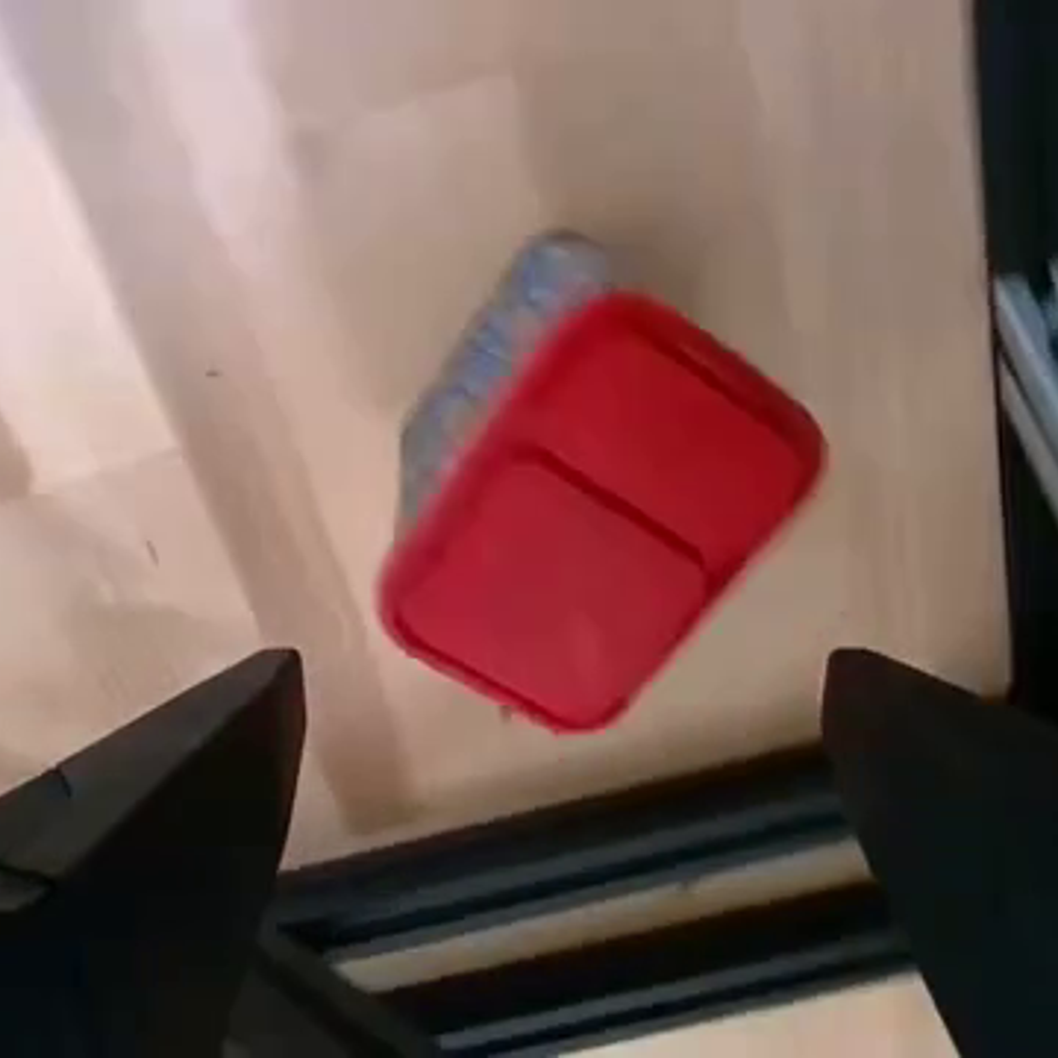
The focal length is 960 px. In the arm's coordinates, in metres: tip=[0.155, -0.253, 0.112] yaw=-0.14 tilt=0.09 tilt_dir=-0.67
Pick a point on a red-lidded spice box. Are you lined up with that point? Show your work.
Red-lidded spice box: at (598, 515)
Spot straight below the gripper: (521, 569)
Offset right in the image ≈ 0.011 m
Offset up in the image ≈ 0.009 m
Image right, in the arm's axes = (cos(yaw), sin(yaw)) = (cos(-0.14), sin(-0.14)) = (0.990, -0.140)
Image up, in the arm's axes = (-sin(yaw), cos(yaw)) = (0.140, 0.990)
Move = offset right * image right + offset up * image up = 0.011 * (0.990, -0.140) + 0.009 * (0.140, 0.990) = (0.012, 0.007) m
New position = tip + move = (0.155, -0.253) + (0.012, 0.007) = (0.167, -0.246) m
Distance to move = sqrt(0.012^2 + 0.007^2) = 0.014 m
Lined up (within 0.02 m)? 0.014 < 0.02, so yes
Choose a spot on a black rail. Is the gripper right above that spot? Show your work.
Black rail: at (1035, 603)
Spot straight below the gripper: (521, 569)
Offset right in the image ≈ 0.141 m
Offset up in the image ≈ -0.048 m
Image right, in the arm's axes = (cos(yaw), sin(yaw)) = (cos(-0.14), sin(-0.14)) = (0.990, -0.140)
Image up, in the arm's axes = (-sin(yaw), cos(yaw)) = (0.140, 0.990)
Move = offset right * image right + offset up * image up = 0.141 * (0.990, -0.140) + (-0.048) * (0.140, 0.990) = (0.133, -0.067) m
New position = tip + move = (0.155, -0.253) + (0.133, -0.067) = (0.288, -0.320) m
Distance to move = sqrt(0.133^2 + (-0.067)^2) = 0.149 m
Lined up (within 0.02 m)? 0.149 >= 0.02, so no
